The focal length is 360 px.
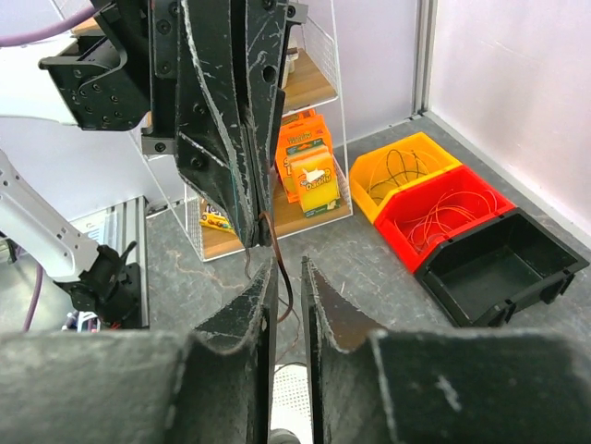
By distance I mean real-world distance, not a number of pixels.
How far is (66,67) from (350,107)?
0.70 m

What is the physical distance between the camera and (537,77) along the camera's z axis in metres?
0.58

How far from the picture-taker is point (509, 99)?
652 millimetres

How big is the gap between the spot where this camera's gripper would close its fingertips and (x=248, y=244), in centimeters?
2.1

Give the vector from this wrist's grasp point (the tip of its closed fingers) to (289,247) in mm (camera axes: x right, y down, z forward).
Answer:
(-6, 28, 520)

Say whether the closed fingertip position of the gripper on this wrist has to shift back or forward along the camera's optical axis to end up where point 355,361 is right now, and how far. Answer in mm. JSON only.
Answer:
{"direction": "back", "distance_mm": 107}

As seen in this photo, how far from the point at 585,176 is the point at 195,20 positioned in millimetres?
645

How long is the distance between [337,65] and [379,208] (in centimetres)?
25.3

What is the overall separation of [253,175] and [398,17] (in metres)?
0.76

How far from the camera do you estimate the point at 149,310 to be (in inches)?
24.94

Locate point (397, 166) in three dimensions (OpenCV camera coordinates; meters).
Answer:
(0.204, -0.109, 0.709)

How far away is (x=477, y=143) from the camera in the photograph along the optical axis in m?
0.78

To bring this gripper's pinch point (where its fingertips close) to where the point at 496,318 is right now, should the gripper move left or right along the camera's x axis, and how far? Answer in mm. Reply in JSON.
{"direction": "right", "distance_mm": 263}

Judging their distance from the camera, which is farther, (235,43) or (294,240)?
(294,240)

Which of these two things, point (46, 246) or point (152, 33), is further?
point (46, 246)

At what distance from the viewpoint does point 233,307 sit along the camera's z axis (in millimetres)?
94

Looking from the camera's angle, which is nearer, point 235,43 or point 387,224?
point 235,43

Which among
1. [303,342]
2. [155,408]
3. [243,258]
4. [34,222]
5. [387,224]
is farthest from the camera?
[243,258]

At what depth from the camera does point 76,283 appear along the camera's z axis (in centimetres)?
51.8

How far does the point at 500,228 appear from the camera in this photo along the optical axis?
54.6 centimetres

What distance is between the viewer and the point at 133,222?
0.80 meters

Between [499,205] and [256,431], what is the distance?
23.40 inches

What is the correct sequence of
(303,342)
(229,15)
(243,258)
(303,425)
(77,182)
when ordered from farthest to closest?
(77,182) > (243,258) > (303,342) > (303,425) > (229,15)

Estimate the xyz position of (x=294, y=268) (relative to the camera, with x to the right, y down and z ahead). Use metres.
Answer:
(0.000, 0.081, 0.637)

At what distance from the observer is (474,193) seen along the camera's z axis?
608 mm

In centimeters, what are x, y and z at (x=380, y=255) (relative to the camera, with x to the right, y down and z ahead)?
(14.9, 5.7, 62.0)

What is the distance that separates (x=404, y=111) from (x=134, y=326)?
30.76 inches
